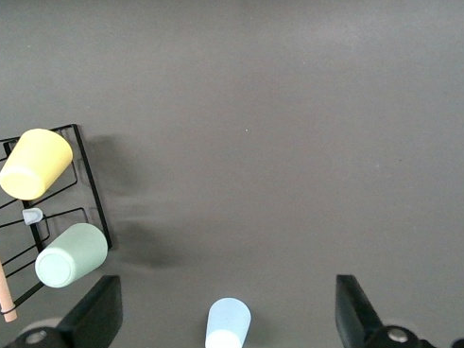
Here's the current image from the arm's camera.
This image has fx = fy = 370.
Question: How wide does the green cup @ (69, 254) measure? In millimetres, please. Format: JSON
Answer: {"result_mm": 66}

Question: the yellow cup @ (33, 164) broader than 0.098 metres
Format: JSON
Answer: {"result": false}

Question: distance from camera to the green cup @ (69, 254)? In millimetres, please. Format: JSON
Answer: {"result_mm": 495}

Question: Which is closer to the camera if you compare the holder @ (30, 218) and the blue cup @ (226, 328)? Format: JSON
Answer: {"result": "holder"}

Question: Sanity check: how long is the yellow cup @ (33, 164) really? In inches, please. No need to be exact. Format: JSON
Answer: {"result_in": 4}

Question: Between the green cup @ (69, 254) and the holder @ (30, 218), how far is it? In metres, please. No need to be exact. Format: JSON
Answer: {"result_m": 0.07}

